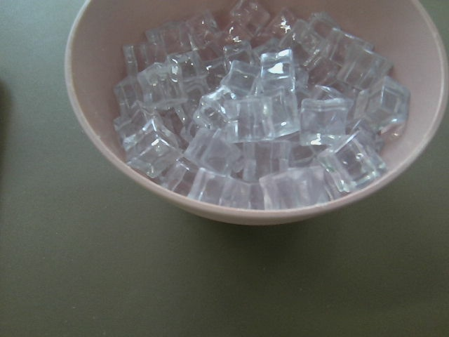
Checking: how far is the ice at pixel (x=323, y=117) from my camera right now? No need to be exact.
19 cm
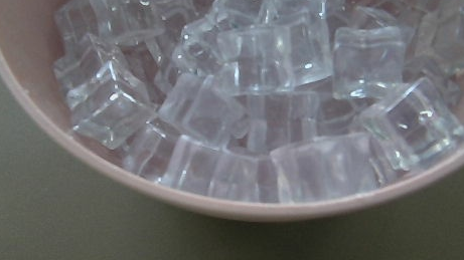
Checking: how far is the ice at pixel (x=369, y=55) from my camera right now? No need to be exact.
18 cm
